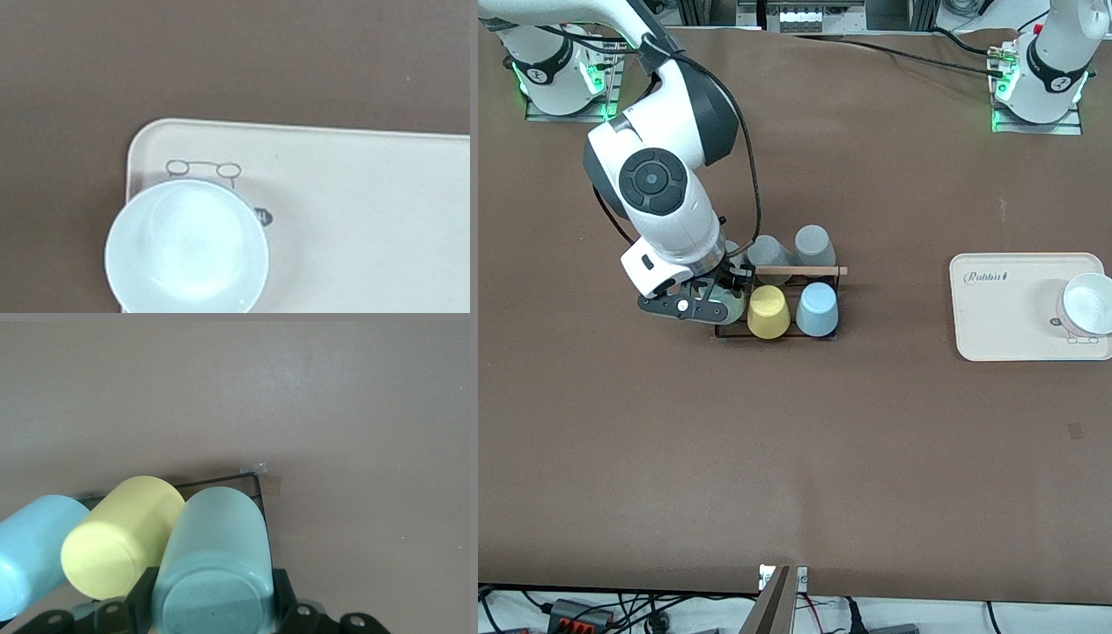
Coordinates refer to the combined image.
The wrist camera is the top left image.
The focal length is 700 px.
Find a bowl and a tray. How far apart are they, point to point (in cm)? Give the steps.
Bowl: at (186, 261), depth ≈ 55.2 cm
Tray: at (400, 241), depth ≈ 57.0 cm
Gap in the image plane ≈ 17.4 cm
Depth gap = 57.0 - 55.2 = 1.8 cm
Straight-line distance = sqrt(gap in the image plane^2 + depth gap^2) = sqrt(17.4^2 + 1.8^2) = 17.5 cm
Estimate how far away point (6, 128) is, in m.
0.555
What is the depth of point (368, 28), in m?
0.556
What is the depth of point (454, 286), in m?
0.574
